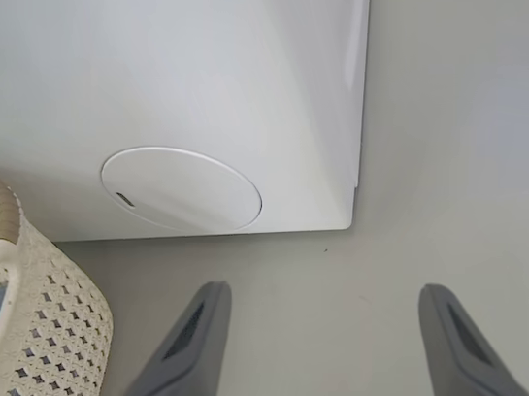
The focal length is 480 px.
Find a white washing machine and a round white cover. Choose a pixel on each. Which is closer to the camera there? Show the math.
White washing machine: pixel (125, 15), depth ≈ 19.5 cm
Round white cover: pixel (180, 188), depth ≈ 30.9 cm
Depths: 19.5 < 30.9
Answer: white washing machine
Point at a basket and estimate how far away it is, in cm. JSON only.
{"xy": [57, 337], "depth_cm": 29.9}
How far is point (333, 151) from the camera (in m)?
0.27
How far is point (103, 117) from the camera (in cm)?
25.4
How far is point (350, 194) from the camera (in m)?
0.33
